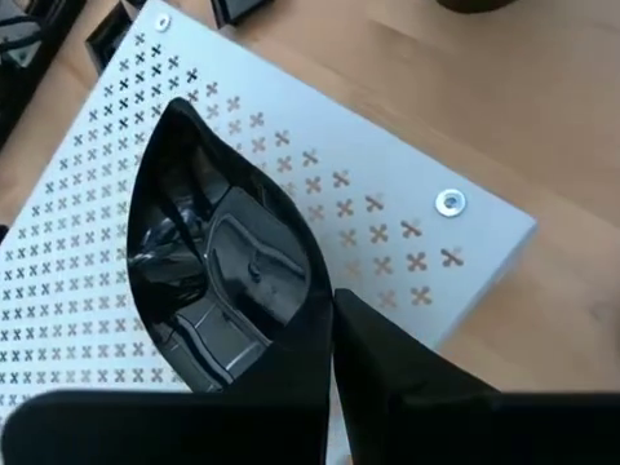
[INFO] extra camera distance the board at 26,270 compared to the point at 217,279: 8.5 cm
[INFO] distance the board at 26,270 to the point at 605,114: 33.7 cm
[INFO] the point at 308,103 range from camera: 16.5 cm
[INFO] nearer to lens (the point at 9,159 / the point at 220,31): the point at 220,31
